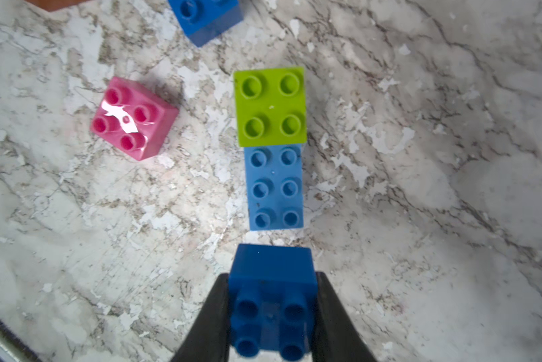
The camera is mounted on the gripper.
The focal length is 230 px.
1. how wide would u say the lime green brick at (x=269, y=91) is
around 3 cm
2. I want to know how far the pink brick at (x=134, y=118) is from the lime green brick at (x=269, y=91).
around 7 cm
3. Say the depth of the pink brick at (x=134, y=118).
around 12 cm
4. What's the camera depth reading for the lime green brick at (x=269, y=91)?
around 11 cm
